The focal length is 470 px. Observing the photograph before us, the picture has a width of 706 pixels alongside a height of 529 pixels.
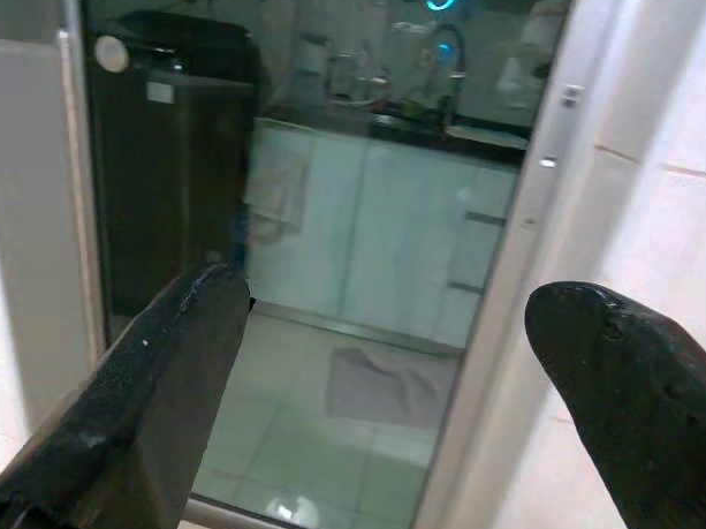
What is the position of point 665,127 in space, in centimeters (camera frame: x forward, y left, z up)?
(32.5, -22.0, 9.7)

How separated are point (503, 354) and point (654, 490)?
0.528 metres

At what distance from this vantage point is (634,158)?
13.85 inches

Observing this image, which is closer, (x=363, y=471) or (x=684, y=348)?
(x=684, y=348)

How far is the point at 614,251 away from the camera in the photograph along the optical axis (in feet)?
1.202

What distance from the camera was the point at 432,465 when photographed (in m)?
0.758

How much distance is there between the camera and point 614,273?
0.372 metres

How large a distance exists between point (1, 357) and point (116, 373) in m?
0.769

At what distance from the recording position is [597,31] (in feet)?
1.416

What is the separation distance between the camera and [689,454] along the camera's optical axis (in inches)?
2.40

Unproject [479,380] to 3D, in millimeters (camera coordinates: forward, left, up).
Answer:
(629, -170, -156)

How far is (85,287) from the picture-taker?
2.597ft

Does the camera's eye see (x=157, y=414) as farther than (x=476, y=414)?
No

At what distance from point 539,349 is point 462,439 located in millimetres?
644

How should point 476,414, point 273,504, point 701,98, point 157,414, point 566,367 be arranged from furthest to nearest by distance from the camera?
point 273,504, point 476,414, point 701,98, point 566,367, point 157,414

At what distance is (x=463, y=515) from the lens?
2.230ft

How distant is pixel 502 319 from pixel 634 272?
223mm

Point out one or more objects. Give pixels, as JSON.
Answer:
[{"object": "tall dark appliance", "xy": [172, 157]}]
